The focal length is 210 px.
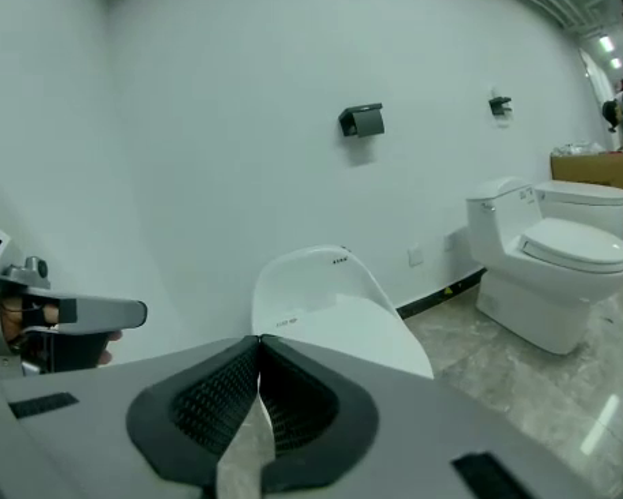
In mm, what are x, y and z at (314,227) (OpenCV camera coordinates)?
(14, -100, 924)

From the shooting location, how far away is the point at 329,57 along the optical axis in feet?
2.485

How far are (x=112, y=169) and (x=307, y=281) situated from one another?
96.5 cm

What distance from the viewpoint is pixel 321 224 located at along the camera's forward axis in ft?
3.041

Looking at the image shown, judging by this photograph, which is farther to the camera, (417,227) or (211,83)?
(417,227)

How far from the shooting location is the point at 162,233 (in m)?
0.806

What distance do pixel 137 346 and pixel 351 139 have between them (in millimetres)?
1274

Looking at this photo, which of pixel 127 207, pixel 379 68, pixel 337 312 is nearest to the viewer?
pixel 337 312

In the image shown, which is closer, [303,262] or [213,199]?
[303,262]

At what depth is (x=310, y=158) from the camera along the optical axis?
0.853 meters

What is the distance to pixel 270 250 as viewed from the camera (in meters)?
0.915

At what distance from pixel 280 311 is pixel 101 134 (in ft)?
3.540

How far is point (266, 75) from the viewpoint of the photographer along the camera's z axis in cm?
72.9

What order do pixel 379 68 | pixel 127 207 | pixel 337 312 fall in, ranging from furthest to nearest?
1. pixel 379 68
2. pixel 127 207
3. pixel 337 312

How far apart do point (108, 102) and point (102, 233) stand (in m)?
0.705

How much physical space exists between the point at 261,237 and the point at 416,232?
0.761 meters

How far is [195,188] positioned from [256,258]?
16.79 inches

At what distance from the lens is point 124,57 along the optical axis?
52.7 cm

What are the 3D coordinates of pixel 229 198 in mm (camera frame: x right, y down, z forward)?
(-353, -223, 829)

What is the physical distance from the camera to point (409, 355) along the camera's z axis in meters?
0.421

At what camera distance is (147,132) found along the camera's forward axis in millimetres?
679

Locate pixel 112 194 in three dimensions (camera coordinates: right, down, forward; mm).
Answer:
(-831, -224, 594)

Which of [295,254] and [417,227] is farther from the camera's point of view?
[417,227]
